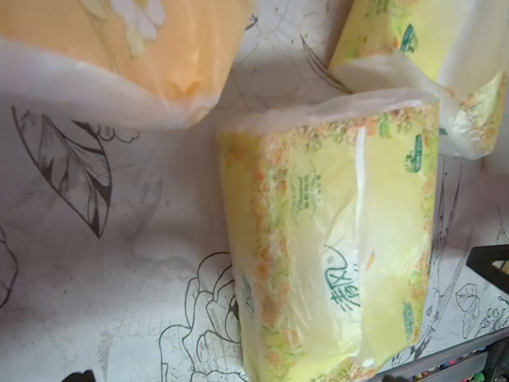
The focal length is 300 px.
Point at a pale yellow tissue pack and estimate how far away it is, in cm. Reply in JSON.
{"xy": [330, 170], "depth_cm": 11.2}
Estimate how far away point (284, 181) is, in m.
0.104
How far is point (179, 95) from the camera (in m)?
0.080
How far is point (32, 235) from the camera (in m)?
0.108
